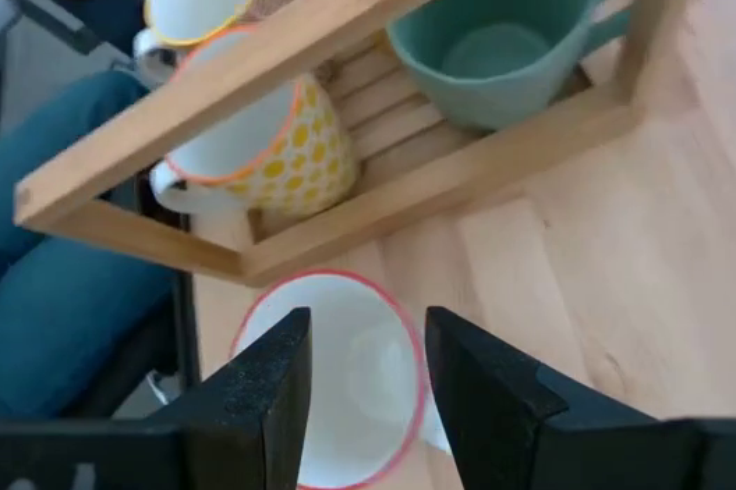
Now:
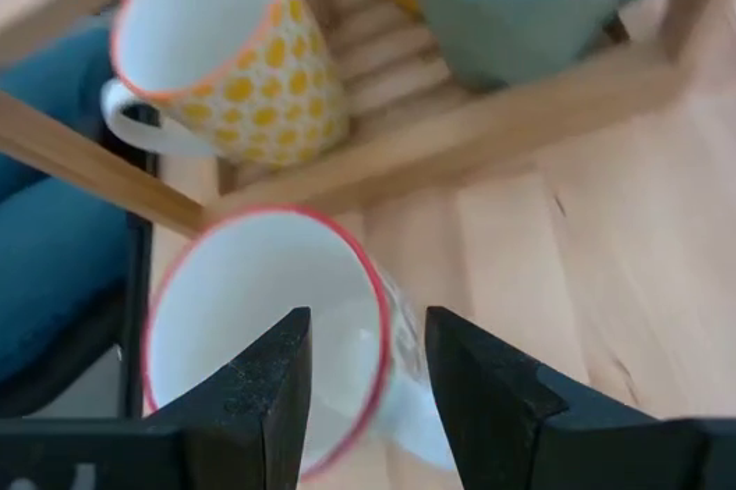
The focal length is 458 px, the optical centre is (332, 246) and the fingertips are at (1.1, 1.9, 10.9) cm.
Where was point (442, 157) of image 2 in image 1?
[444, 195]
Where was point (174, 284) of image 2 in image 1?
[248, 339]
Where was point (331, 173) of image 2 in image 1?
[349, 217]
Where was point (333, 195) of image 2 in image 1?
[353, 234]
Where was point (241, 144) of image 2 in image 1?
[274, 204]
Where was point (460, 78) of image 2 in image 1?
[453, 124]
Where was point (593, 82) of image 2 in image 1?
[565, 122]
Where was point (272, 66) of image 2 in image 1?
[298, 145]
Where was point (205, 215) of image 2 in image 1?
[242, 260]
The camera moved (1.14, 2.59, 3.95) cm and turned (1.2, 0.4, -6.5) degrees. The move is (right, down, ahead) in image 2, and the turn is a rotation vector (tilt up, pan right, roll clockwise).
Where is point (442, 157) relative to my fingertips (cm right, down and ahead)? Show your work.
In image 1: (444, 195)
Lens distortion: small
Corrected for the turn = (444, 195) rotated by (-1.2, -0.4, 6.5) degrees = (445, 218)
Disparity in y = 218 - 157 = 61 px
Pixels from centre = 218 - 246 = -28 px
Depth = (focal length · move down - pixels from centre · move ahead) / disparity = (458 · 2.59 - (-28) · 3.95) / 61 = (1186.22 - (-110.6)) / 61 = 1296.82 / 61 = 21.3 cm
Right of the camera = (x - centre x) · depth / focal length = (442 - 332) · 21.3 / 458 = 5.1 cm
Down from the camera = (y - centre y) · depth / focal length = (157 - 246) · 21.3 / 458 = -4.1 cm
From the fingertips = (right, down, depth) - fingertips = (5.1, -4.1, 21.3) - (1.1, 1.9, 10.9) = (4.0, -6.0, 10.4) cm
Between the fingers? no
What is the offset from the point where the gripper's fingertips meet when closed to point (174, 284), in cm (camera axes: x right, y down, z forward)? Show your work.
In image 1: (248, 339)
Lens distortion: small
Corrected for the turn = (248, 339) rotated by (-1.2, -0.4, 6.5) degrees = (234, 339)
Disparity in x = 234 - 174 = 60 px
Pixels from centre = 234 - 332 = -98 px
Depth = (focal length · move right - pixels from centre · move ahead) / disparity = (458 · 1.14 - (-98) · 3.95) / 60 = (522.12 - (-387.1)) / 60 = 909.22 / 60 = 15.2 cm
Right of the camera = (x - centre x) · depth / focal length = (174 - 332) · 15.2 / 458 = -5.2 cm
Down from the camera = (y - centre y) · depth / focal length = (284 - 246) · 15.2 / 458 = 1.3 cm
From the fingertips = (right, down, depth) - fingertips = (-5.2, 1.3, 15.2) - (1.1, 1.9, 10.9) = (-6.3, -0.6, 4.3) cm
Between the fingers? no
